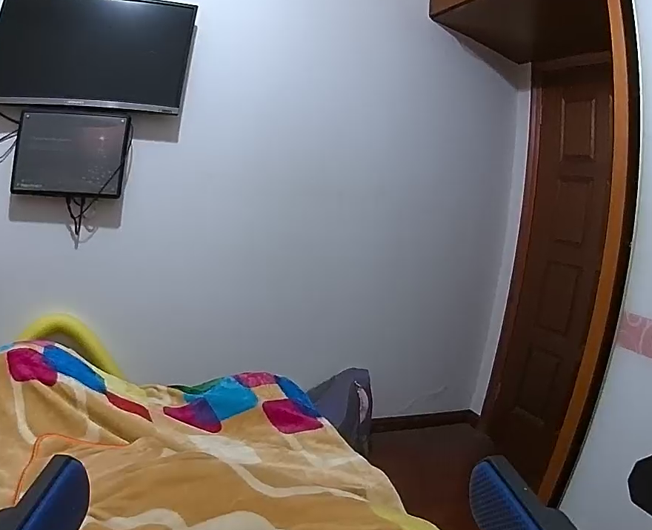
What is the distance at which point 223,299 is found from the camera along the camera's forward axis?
1.691 m

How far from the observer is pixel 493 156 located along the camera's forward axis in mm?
2225

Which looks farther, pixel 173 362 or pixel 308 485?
pixel 173 362

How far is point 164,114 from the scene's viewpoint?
1.507 m

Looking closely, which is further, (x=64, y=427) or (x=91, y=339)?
(x=91, y=339)

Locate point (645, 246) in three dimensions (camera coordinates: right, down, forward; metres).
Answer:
(0.906, -0.088, 1.060)

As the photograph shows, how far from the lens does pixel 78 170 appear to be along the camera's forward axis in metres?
1.327

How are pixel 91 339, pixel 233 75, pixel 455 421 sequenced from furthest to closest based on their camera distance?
pixel 455 421 > pixel 233 75 > pixel 91 339

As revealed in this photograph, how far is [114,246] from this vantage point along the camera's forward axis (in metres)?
1.487

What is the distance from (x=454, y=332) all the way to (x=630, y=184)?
1321 mm

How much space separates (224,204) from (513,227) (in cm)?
150.5

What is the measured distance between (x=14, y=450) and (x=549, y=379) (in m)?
2.102

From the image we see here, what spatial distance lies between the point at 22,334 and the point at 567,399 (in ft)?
7.450

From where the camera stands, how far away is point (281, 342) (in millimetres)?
1821

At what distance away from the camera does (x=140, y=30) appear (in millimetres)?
1356

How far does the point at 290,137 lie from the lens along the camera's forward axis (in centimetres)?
173.2

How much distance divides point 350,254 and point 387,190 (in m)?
0.329

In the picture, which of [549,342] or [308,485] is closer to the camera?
[308,485]

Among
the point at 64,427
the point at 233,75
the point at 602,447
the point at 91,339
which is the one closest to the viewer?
the point at 64,427

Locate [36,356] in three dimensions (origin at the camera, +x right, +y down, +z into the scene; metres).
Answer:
(-0.542, 0.157, 0.720)

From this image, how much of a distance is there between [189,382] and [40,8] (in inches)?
60.45

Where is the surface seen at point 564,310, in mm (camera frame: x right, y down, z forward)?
(1120, 174, 1924)

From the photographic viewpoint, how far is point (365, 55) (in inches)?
72.06
